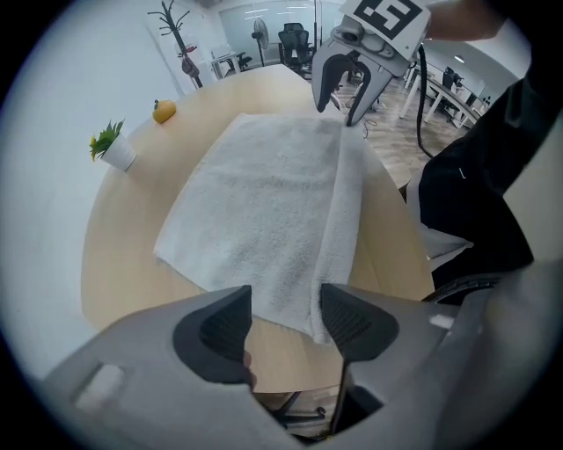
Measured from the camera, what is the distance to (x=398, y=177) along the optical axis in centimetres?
101.0

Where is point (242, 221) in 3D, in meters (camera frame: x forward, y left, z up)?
(0.144, 0.046, 0.000)

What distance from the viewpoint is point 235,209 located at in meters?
0.151

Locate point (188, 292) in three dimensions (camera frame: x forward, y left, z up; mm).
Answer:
(125, 111, -82)

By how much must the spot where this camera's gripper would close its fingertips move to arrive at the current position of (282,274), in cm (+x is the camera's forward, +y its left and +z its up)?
(1.1, 0.9, 0.4)

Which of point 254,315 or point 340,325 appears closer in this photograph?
point 340,325

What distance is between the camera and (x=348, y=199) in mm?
139

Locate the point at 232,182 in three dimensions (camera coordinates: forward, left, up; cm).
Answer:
(16.5, 6.8, 5.3)

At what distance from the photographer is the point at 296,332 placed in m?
0.102

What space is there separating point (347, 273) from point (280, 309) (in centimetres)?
7.1

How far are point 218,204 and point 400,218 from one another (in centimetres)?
22.2

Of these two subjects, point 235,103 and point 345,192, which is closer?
point 345,192

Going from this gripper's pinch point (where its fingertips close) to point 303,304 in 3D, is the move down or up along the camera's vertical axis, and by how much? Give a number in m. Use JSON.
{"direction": "down", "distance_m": 0.022}

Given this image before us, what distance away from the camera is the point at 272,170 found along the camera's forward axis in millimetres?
163

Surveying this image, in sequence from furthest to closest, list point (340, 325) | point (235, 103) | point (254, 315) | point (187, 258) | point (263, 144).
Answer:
1. point (235, 103)
2. point (263, 144)
3. point (187, 258)
4. point (254, 315)
5. point (340, 325)

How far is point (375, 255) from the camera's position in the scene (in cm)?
11.7

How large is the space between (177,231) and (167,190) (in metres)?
0.092

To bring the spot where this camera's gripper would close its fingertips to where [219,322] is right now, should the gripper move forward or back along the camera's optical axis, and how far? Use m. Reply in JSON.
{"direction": "back", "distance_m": 0.056}

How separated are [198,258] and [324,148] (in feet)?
0.710

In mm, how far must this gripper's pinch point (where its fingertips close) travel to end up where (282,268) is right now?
18

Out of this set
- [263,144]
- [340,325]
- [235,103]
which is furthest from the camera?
[235,103]

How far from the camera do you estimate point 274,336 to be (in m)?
0.103

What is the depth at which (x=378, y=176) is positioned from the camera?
0.484 feet

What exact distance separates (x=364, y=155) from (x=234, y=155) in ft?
0.632

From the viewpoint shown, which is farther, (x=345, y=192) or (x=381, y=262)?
(x=345, y=192)

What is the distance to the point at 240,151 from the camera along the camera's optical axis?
185 millimetres

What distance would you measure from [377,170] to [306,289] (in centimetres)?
17.4
